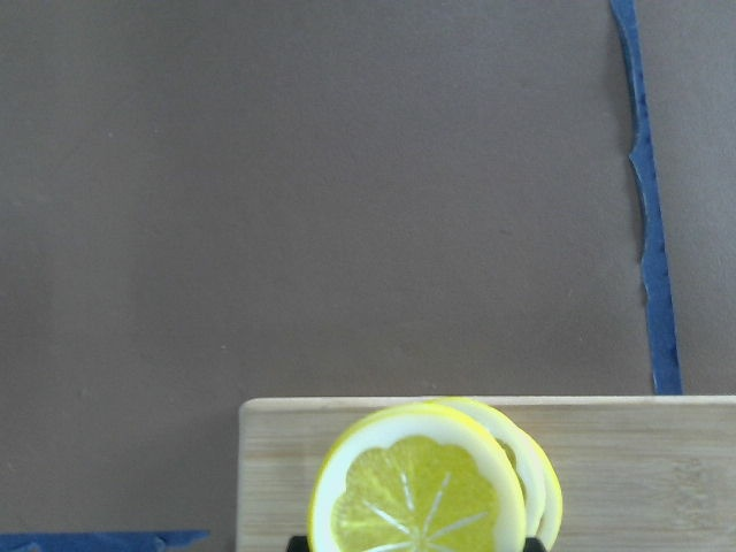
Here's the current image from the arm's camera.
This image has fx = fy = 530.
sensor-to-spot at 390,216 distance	22 centimeters
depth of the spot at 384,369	21 centimeters
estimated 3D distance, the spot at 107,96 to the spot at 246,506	18 centimeters
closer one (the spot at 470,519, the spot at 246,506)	the spot at 470,519
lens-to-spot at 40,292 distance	23 centimeters
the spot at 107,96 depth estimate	24 centimeters
